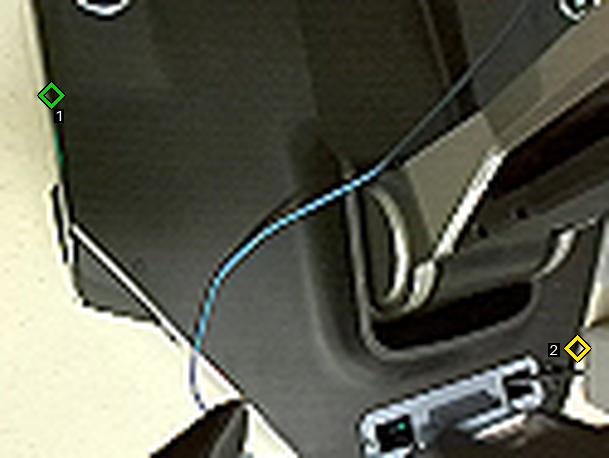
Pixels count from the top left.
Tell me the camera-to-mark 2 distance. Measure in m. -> 0.515 meters
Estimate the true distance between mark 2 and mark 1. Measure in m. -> 0.598 meters
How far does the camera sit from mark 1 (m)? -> 0.349 meters
